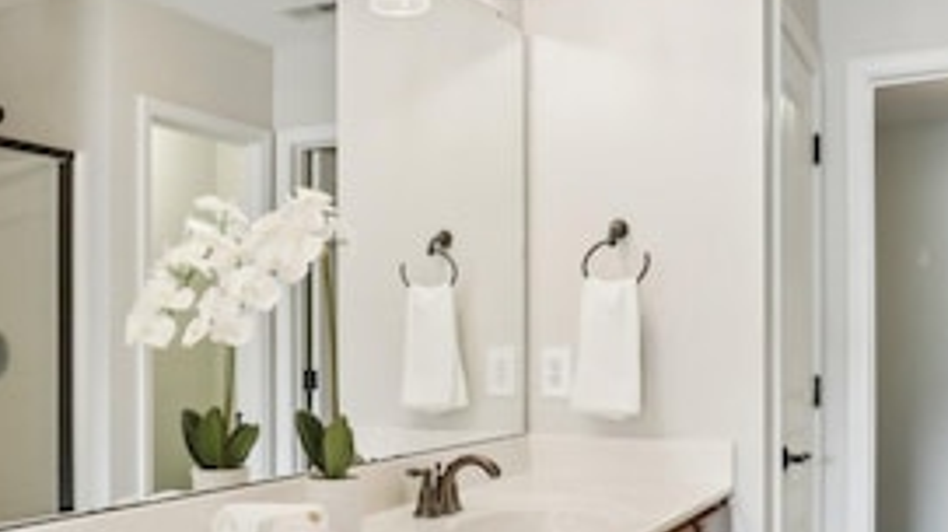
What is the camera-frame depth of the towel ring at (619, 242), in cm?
259.8
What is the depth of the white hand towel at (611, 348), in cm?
252.1
